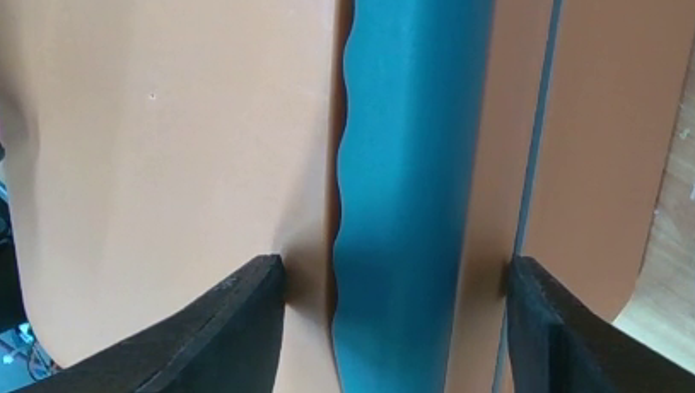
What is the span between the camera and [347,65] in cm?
12.7

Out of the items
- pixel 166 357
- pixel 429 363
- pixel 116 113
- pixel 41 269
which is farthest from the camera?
pixel 41 269

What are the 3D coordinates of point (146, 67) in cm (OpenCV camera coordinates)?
(-4.3, -2.8, 16.3)

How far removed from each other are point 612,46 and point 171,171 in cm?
10.5

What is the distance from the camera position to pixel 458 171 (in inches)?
4.98

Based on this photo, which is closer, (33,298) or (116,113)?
(116,113)

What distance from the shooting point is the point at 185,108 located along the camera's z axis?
0.159m

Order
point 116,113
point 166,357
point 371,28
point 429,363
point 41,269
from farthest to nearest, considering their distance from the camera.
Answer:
1. point 41,269
2. point 116,113
3. point 429,363
4. point 371,28
5. point 166,357

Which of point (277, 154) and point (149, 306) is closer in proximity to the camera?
point (277, 154)

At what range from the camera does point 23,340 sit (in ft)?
2.080

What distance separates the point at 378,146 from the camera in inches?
5.02

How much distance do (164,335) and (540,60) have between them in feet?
0.271

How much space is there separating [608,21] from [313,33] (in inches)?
2.84

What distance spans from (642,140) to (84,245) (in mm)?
161

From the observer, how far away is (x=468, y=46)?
11.7 cm

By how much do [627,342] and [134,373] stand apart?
6.1cm

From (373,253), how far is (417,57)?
38 millimetres

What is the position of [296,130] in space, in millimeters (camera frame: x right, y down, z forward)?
(-9, -12, 138)

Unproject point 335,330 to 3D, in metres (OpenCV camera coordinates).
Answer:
(-0.002, 0.027, 0.148)

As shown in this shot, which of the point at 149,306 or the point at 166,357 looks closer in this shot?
the point at 166,357

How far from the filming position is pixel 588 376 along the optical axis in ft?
0.274

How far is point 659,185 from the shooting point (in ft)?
0.810

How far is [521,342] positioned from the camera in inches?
4.66
